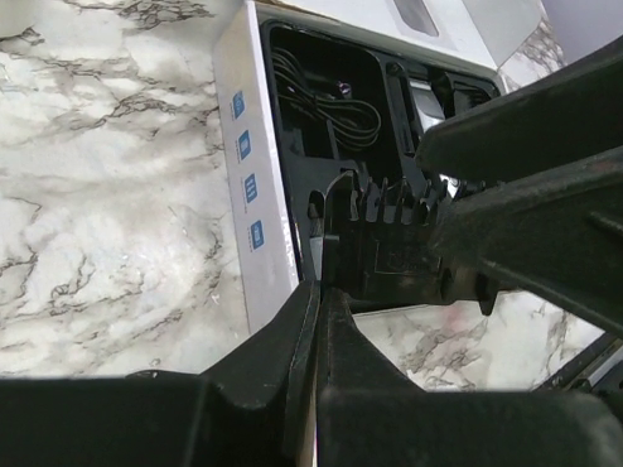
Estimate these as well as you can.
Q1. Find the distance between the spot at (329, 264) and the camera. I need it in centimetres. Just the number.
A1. 13.6

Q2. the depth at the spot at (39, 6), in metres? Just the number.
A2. 0.305

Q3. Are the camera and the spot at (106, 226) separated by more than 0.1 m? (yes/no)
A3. Yes

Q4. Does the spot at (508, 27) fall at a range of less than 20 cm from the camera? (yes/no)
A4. No

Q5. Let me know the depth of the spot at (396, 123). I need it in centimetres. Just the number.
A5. 37.3

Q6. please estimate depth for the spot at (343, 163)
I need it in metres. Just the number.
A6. 0.329

